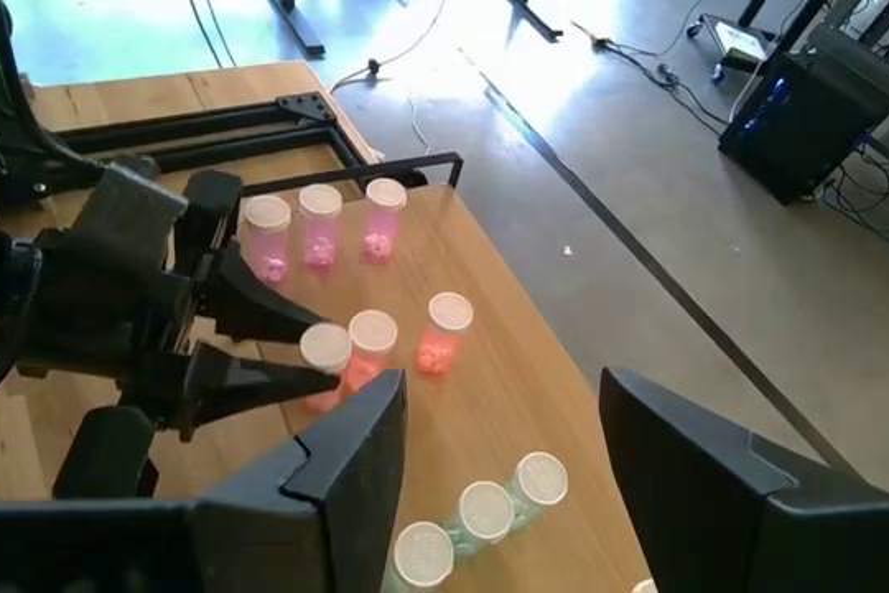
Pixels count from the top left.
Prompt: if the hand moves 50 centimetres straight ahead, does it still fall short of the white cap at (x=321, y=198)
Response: no

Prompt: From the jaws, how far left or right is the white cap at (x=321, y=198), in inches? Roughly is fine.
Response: left by 4

